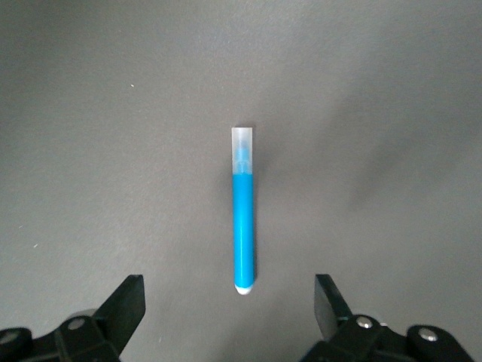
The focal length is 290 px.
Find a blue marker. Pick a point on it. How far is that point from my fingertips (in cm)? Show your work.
Where the fingertips would meet: pixel (223, 288), depth ≈ 16.4 cm
Blue marker: pixel (242, 136), depth ≈ 21.7 cm
Forward = object depth − fingertip depth = 21.7 − 16.4 = 5.3 cm
Right of the fingertips ≈ 1.0 cm
Down from the fingertips ≈ -9.4 cm
Straight-line distance = √(forward² + right² + down²) = √(5.3² + 1.0² + (-9.4)²) = 10.8 cm
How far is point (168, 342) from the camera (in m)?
0.255
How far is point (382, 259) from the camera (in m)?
0.238
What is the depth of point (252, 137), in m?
0.224
